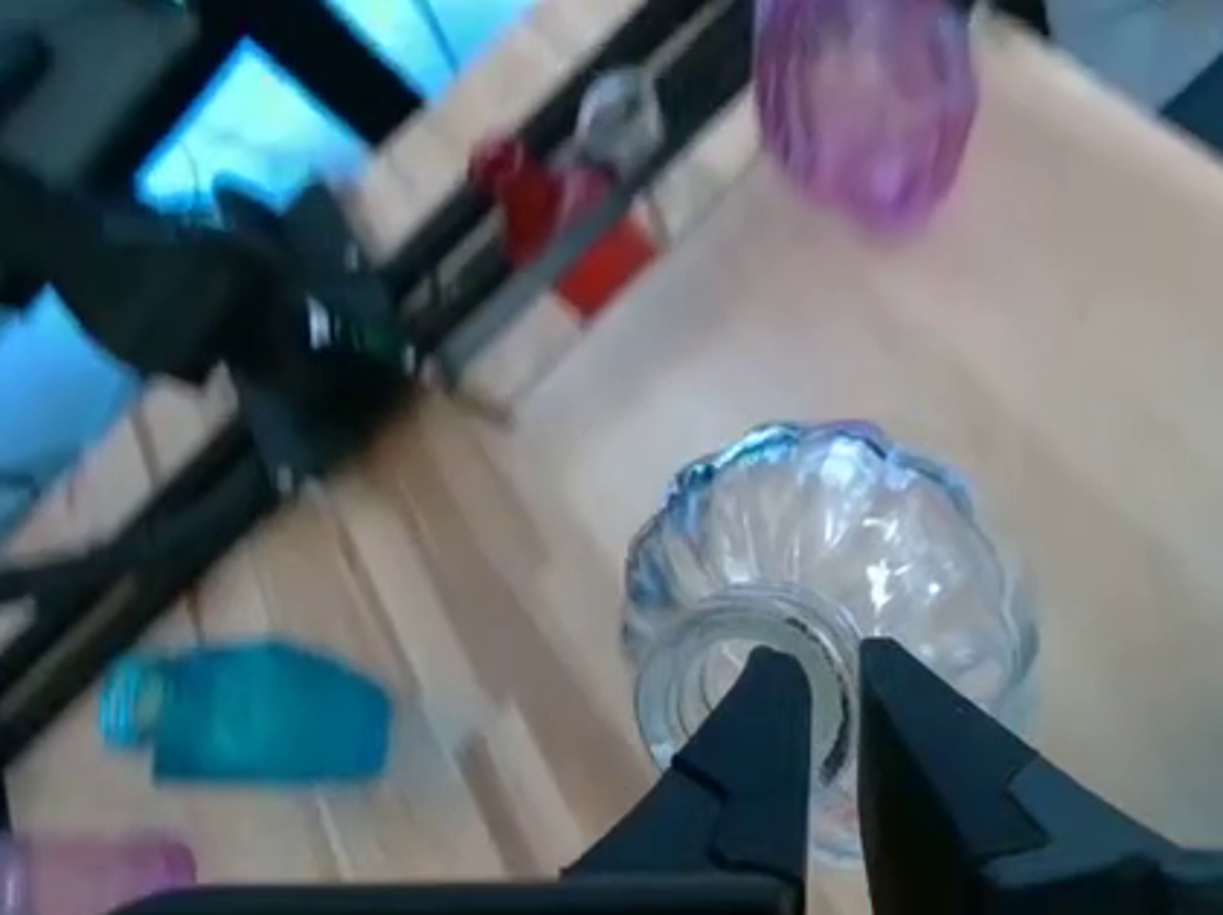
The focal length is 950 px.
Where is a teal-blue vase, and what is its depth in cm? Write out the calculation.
Location: (259, 713)
Edge pixels: (100, 713), (390, 713)
Size in the image = 390 - 100 = 290 px
Actual size ≈ 13.1 cm
Distance from the camera = focal length * actual size / size in the image = 950 * 13.1 / 290 = 42.9 cm
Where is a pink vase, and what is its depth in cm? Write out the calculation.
Location: (867, 88)
Edge pixels: (759, 116), (971, 116)
Size in the image = 971 - 759 = 212 px
Actual size ≈ 5.6 cm
Distance from the camera = focal length * actual size / size in the image = 950 * 5.6 / 212 = 25.1 cm
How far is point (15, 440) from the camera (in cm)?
144.8
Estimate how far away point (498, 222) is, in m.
0.570
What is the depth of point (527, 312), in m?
0.552
